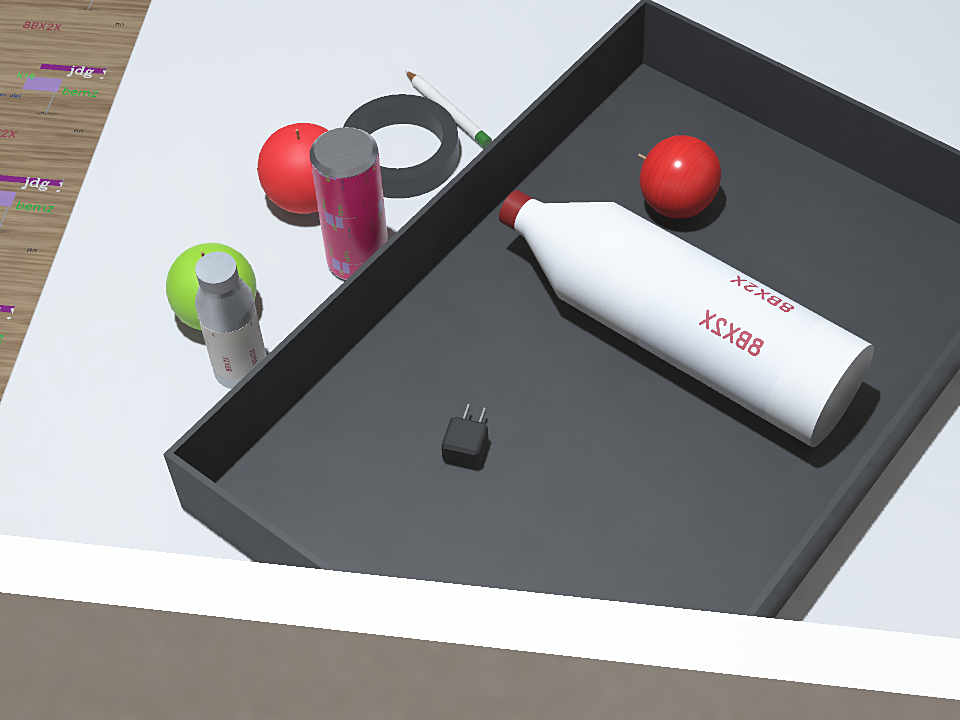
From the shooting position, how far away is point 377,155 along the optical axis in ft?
3.973

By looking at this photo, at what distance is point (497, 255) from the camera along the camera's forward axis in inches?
51.75

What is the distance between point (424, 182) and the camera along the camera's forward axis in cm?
134.9

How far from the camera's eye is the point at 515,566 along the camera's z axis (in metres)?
1.143

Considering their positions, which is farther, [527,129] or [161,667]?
[527,129]

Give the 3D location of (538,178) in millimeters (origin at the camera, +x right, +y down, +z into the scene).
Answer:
(51, -157, 1364)

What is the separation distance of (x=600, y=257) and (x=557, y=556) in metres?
0.232

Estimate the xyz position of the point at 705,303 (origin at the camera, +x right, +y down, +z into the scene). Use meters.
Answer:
(0.168, -0.042, 1.173)

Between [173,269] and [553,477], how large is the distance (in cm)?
34.2

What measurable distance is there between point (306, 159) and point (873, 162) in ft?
1.572

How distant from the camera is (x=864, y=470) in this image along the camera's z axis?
1.109 meters

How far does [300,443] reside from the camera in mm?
1210

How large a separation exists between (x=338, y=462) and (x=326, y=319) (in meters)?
0.110

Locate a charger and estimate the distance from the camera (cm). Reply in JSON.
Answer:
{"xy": [465, 441], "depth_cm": 117.8}

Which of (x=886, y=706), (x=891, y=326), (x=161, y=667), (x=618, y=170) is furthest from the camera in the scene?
(x=618, y=170)

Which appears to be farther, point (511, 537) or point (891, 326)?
point (891, 326)

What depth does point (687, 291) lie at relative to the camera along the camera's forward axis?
3.869 feet

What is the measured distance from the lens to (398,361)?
125.3 centimetres

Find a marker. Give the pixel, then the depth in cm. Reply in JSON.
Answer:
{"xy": [451, 109], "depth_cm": 140.4}
